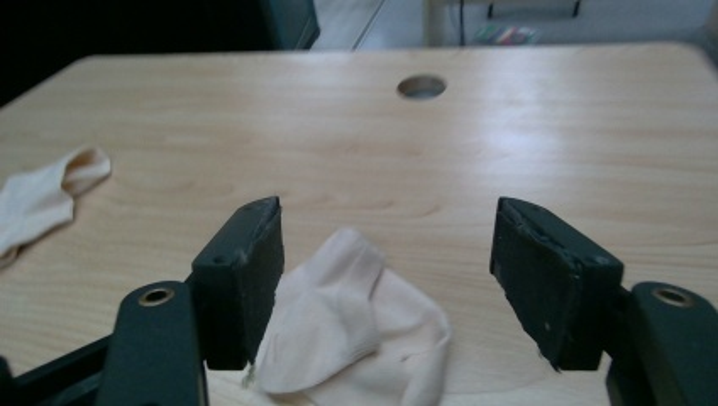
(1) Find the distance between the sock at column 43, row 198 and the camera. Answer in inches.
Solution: about 12.1 inches
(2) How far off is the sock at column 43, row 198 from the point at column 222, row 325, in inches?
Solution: about 13.4 inches
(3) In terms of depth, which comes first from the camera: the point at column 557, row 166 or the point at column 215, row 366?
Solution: the point at column 215, row 366
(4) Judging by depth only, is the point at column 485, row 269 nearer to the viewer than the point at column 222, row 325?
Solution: nope
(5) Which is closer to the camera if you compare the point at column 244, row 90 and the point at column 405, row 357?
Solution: the point at column 405, row 357
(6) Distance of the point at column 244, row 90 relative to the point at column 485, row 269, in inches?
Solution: about 13.3 inches
